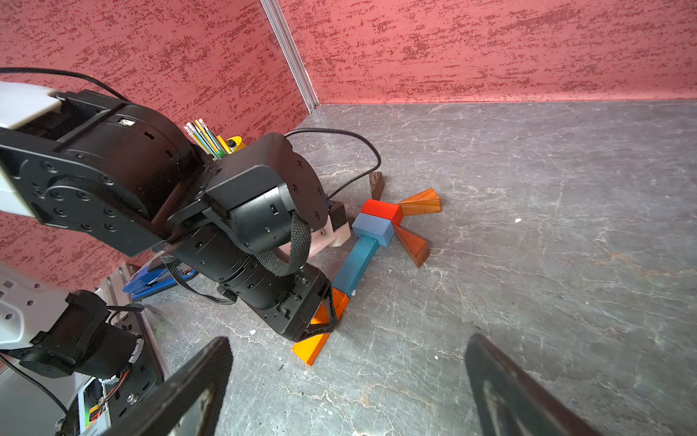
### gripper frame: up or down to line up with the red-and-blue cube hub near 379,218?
Down

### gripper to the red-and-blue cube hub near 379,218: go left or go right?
Right

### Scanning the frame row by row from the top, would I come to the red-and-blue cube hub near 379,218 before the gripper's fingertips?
Yes

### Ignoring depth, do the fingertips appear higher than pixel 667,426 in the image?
Yes

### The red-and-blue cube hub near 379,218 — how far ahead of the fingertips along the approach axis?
10.8 inches

